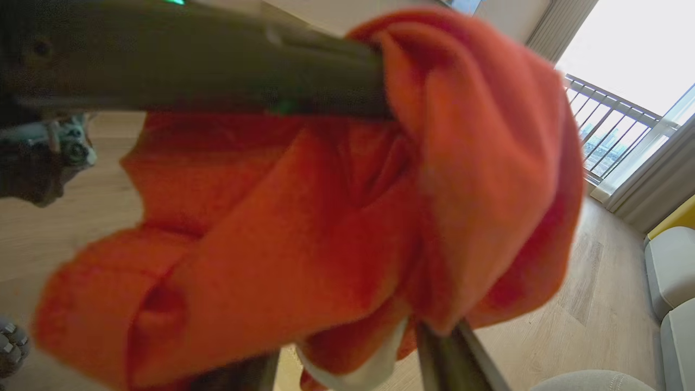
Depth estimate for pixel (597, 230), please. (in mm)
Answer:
1948
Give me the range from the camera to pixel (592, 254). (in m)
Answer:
1.545
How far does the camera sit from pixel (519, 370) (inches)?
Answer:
28.6
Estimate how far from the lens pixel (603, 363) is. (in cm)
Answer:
86.1
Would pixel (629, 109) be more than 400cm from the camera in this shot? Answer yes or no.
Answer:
No
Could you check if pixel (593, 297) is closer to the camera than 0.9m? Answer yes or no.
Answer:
No
